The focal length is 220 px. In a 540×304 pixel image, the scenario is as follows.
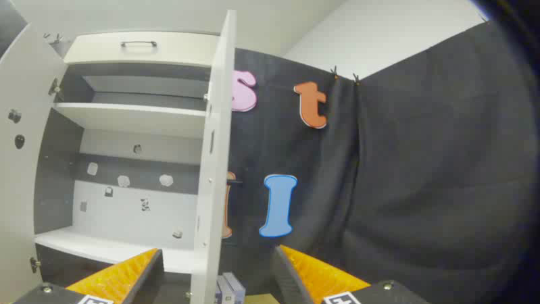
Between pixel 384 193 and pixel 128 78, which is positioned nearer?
pixel 128 78

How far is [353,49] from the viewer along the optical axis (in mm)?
1398

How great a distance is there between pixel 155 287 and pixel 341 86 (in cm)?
133.4

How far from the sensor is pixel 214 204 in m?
0.24

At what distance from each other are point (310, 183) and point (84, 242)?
0.97 meters

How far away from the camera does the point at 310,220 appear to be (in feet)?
3.25

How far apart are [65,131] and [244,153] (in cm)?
71.5

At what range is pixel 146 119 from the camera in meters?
0.55

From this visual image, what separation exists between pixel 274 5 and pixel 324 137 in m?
1.51

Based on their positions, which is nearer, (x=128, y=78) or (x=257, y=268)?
(x=128, y=78)

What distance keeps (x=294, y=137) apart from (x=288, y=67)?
0.45 m

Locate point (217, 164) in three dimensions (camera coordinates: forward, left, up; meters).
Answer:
(0.255, 0.062, -0.017)

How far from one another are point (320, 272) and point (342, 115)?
3.824 ft

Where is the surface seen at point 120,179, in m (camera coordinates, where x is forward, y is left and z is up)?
(0.636, 0.530, -0.110)

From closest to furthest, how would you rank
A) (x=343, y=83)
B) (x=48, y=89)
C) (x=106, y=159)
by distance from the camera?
(x=48, y=89) → (x=106, y=159) → (x=343, y=83)

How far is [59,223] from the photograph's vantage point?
42.9 cm

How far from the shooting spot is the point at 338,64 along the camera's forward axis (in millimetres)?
1517

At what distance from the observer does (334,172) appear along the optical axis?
1.05 meters

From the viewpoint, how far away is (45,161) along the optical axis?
363mm

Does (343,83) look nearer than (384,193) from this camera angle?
No

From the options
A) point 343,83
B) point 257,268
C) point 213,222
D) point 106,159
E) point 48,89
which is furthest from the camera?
point 343,83

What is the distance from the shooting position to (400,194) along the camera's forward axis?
2.872 ft

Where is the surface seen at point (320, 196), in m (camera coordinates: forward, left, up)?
(1.021, -0.254, -0.238)
